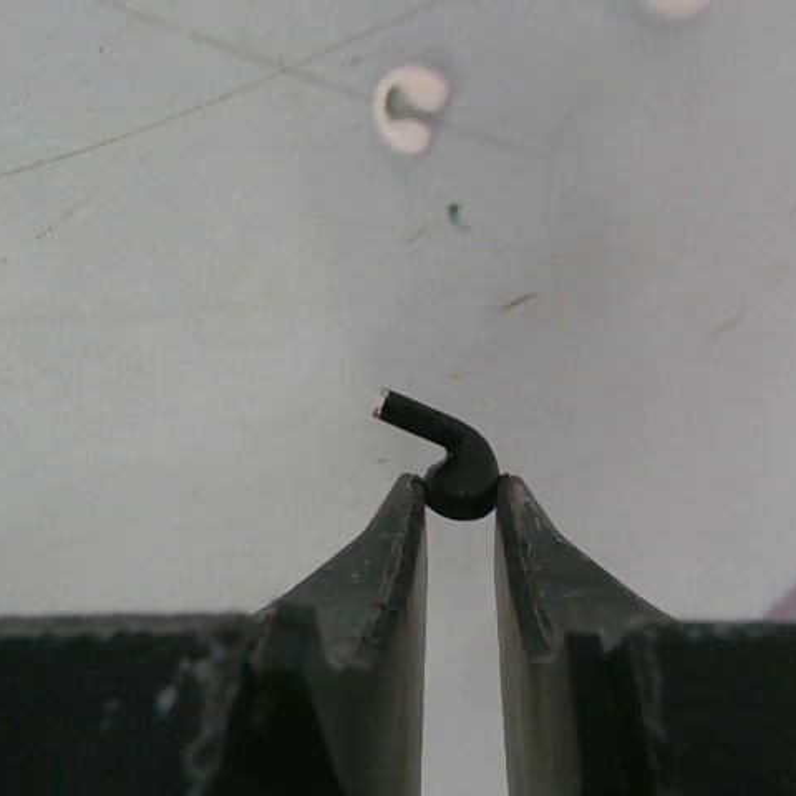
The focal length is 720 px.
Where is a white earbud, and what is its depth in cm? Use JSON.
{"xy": [415, 82], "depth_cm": 23.1}
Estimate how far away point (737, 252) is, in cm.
35.9
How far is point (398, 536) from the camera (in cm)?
10.3
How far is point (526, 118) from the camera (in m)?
0.27
